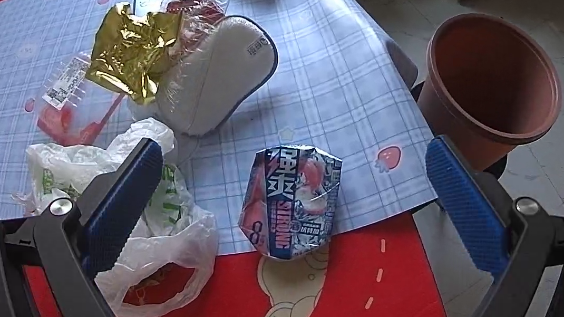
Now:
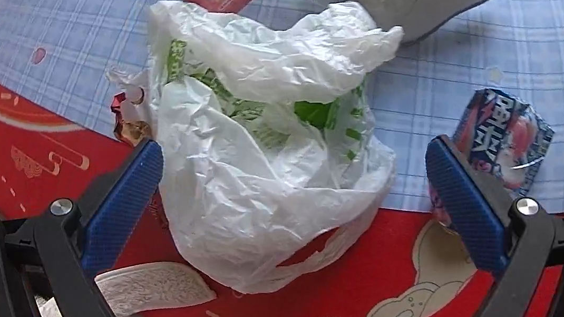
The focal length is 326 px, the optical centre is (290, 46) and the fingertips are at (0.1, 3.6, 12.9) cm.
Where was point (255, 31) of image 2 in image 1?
[95, 153]
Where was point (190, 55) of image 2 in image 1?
[54, 177]
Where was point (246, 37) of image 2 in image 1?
[89, 158]
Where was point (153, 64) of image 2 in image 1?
[34, 186]
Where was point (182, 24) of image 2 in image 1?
[44, 158]
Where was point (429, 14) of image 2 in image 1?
[214, 109]
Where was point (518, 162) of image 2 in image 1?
[316, 194]
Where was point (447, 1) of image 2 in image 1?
[226, 94]
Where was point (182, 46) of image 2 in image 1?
[49, 172]
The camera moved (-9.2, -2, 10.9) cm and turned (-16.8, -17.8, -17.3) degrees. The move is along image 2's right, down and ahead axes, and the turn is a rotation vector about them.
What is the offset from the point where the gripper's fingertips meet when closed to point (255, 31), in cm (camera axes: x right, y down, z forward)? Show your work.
In image 1: (95, 153)
Lens distortion: too large to triangulate
Estimated depth: about 19.7 cm
Right of the camera = (x - centre x) * depth / focal length = (255 - 290) * 19.7 / 326 = -2.1 cm
Down from the camera = (y - centre y) * depth / focal length = (31 - 46) * 19.7 / 326 = -0.9 cm
From the fingertips = (right, down, depth) - fingertips = (-2.1, -0.9, 19.7) - (0.1, 3.6, 12.9) = (-2.2, -4.5, 6.8) cm
If I closed now, would that point be between the fingertips? no
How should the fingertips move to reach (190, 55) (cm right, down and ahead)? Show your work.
In image 1: (54, 177)
Lens distortion: too large to triangulate
Estimated depth: about 18.1 cm
Right of the camera: about -5.8 cm
Down from the camera: about 0.5 cm
From the fingertips = (right, down, depth) - fingertips = (-5.8, 0.5, 18.1) - (0.1, 3.6, 12.9) = (-5.9, -3.1, 5.2) cm
If I closed now, would that point be between the fingertips? no
